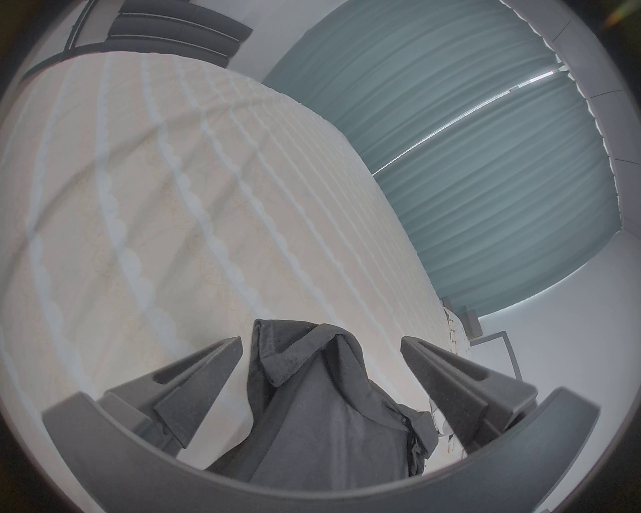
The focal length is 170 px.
Which is farther away in this picture, the surface at (345,160) or the surface at (228,392)?
The surface at (345,160)
distance camera the surface at (403,108)
No need to be exact.
1.00 m
Distance of the surface at (416,133) from the lens? No need to be exact.
1.04 m
Tell me the distance from the viewpoint to the surface at (294,102). No need to be exact.
0.56 m
ok so the surface at (248,205) and the surface at (282,197), which one is further away from the camera in this shot
The surface at (282,197)
